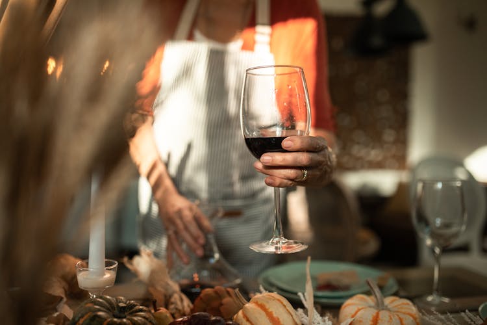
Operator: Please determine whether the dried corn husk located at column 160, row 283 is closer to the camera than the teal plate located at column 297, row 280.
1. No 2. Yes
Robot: 2.
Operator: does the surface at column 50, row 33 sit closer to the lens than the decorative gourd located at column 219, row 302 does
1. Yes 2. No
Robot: 1.
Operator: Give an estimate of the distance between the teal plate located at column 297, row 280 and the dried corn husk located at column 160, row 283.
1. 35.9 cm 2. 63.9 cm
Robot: 1.
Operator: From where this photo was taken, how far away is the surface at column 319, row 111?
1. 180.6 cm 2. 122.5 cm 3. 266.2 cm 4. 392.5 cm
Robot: 1.
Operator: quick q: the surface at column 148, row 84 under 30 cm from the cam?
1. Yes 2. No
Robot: 2.
